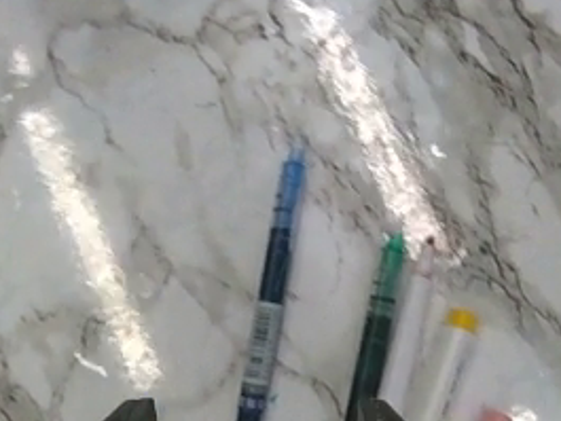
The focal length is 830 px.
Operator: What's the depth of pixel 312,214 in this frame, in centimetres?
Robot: It's about 31.2 centimetres away.
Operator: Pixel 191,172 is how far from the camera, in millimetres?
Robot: It's about 322 millimetres away.
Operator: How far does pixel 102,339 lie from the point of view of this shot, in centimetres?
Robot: Depth: 31.3 centimetres.
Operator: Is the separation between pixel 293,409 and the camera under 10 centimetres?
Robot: No.
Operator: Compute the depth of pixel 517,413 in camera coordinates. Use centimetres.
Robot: Pixel 517,413 sits about 28.6 centimetres away.
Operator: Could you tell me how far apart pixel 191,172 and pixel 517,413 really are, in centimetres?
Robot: I'd say 15.0 centimetres.
